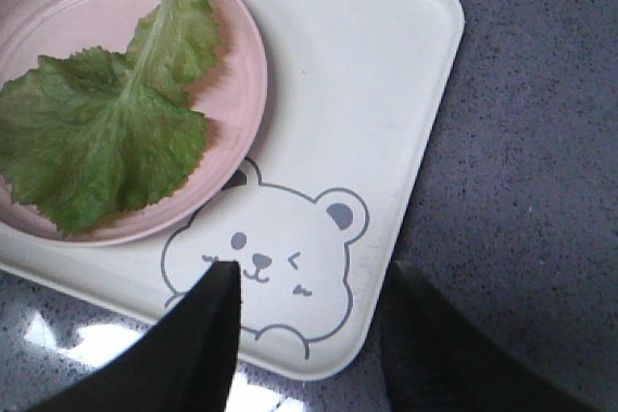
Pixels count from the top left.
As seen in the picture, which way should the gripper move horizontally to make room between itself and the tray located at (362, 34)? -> left
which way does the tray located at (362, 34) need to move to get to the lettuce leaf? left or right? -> left
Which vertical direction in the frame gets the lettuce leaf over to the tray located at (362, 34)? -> up
